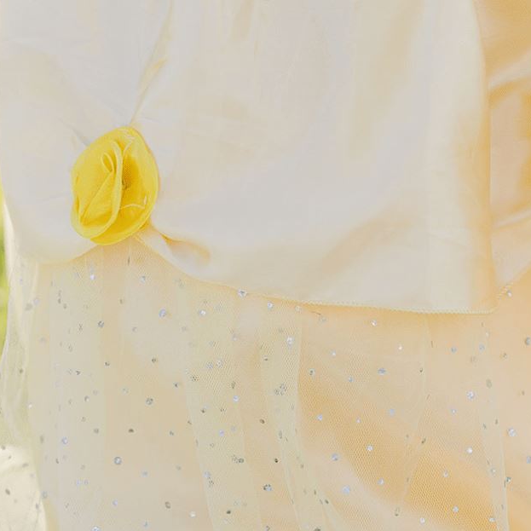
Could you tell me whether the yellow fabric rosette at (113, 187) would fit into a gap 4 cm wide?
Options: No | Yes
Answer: No
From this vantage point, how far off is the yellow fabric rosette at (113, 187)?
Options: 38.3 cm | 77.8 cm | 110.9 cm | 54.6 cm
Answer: 77.8 cm
